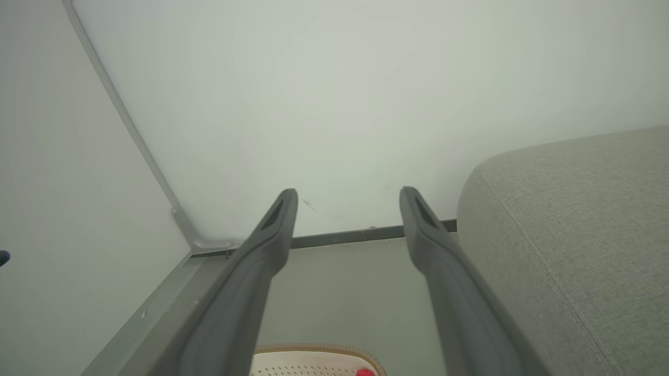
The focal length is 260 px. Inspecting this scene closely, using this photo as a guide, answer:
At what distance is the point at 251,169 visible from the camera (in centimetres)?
85.6

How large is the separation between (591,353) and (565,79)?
663mm

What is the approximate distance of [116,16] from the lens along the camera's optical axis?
0.666 m

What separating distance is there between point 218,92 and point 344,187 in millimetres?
463

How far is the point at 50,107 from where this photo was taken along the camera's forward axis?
2.058 feet

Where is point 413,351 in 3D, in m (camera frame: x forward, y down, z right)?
(0.574, 0.321, 0.171)

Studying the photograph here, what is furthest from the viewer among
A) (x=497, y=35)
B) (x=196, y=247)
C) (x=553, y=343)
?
(x=196, y=247)

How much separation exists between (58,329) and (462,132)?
44.31 inches

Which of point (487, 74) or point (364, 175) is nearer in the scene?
point (487, 74)

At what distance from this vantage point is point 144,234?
836mm

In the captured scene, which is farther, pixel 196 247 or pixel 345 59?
pixel 196 247

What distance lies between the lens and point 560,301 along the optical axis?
24.9cm

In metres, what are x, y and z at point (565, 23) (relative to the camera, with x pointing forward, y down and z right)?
(0.531, -0.401, 0.494)

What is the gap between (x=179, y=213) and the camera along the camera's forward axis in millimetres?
964

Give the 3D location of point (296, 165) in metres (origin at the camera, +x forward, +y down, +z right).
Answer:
(0.820, -0.136, -0.127)

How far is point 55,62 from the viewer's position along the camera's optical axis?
641 millimetres

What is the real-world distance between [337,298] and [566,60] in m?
0.817

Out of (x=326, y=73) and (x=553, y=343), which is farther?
(x=326, y=73)

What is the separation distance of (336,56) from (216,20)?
320 millimetres

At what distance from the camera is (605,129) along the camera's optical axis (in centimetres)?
62.9

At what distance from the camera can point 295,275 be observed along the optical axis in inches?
34.30

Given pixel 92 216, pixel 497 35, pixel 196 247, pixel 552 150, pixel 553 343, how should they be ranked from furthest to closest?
pixel 196 247, pixel 92 216, pixel 497 35, pixel 552 150, pixel 553 343

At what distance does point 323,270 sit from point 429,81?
2.068 ft
